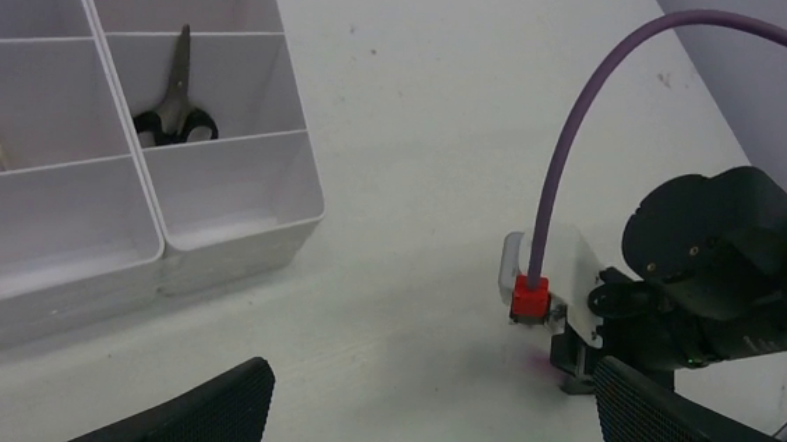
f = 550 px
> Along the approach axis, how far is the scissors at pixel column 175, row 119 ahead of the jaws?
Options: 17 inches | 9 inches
9 inches
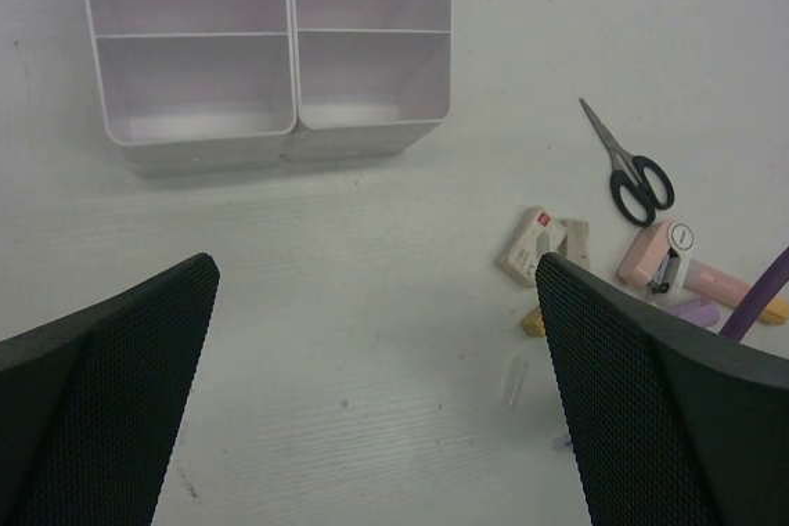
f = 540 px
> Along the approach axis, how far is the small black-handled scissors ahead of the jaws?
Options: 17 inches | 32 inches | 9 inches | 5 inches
9 inches
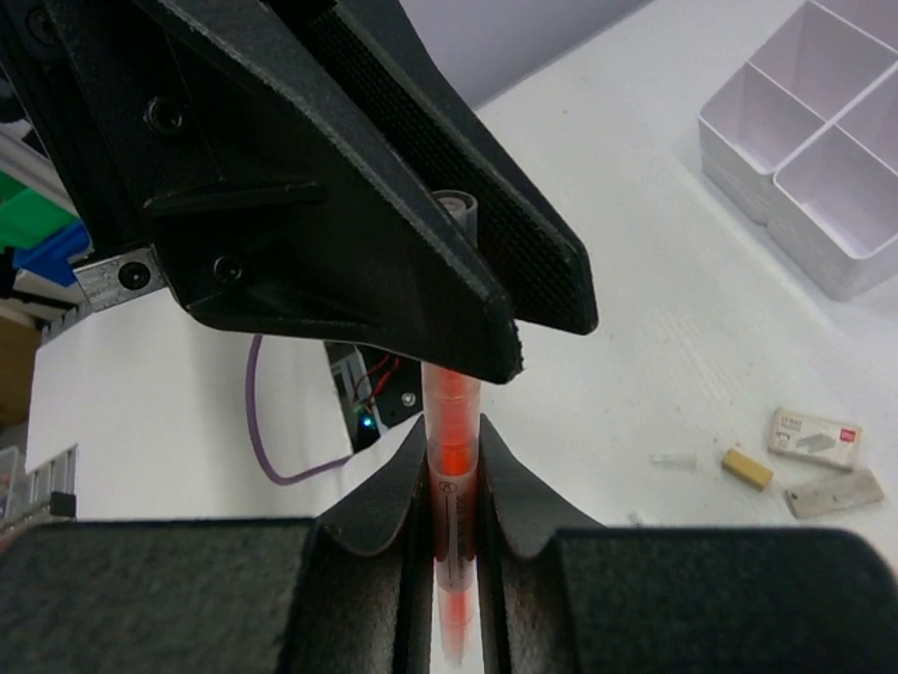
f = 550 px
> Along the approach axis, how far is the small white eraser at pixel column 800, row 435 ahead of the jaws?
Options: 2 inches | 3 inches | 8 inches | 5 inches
5 inches
